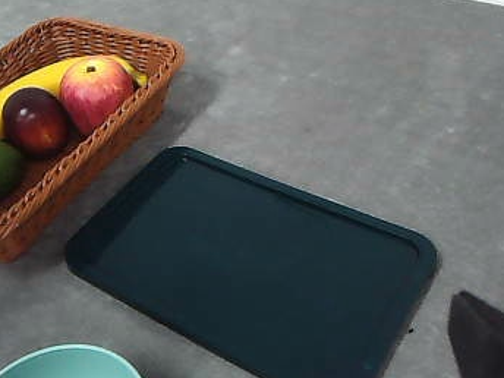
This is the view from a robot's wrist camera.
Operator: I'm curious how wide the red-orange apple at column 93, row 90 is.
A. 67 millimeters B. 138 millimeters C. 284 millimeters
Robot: A. 67 millimeters
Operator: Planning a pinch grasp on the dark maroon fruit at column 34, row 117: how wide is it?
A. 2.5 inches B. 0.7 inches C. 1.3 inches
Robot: A. 2.5 inches
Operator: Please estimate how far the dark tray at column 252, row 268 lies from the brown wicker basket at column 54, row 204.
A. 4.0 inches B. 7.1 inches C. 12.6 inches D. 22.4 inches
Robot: B. 7.1 inches
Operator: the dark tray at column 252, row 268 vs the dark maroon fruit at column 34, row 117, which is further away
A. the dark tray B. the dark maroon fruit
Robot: B. the dark maroon fruit
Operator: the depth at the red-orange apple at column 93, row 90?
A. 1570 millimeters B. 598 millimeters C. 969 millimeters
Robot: B. 598 millimeters
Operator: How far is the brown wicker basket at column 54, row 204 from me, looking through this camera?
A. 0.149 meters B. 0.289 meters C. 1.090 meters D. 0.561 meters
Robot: D. 0.561 meters
